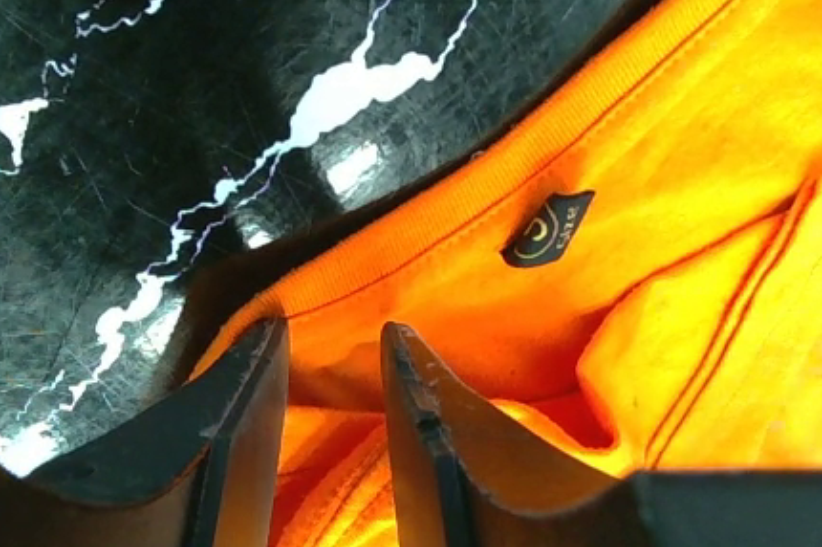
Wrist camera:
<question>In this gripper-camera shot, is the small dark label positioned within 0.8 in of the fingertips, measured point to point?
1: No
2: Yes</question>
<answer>1</answer>
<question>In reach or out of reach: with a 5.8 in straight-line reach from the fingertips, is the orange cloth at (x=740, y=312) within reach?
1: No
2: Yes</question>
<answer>2</answer>
